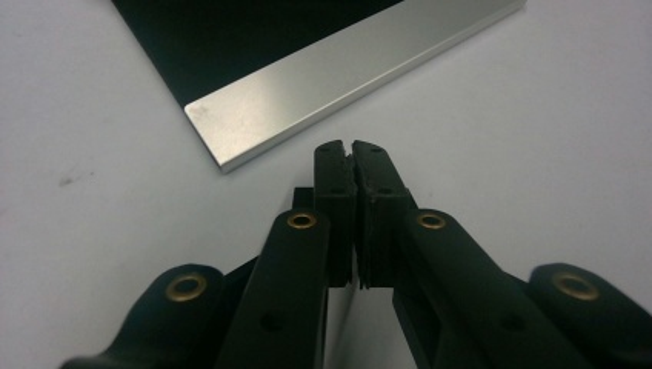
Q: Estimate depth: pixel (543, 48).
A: About 150 millimeters
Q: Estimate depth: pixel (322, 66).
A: About 136 millimeters
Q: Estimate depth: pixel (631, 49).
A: About 151 millimeters
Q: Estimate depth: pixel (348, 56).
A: About 139 millimeters
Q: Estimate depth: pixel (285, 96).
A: About 128 millimeters
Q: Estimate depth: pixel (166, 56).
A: About 134 millimeters
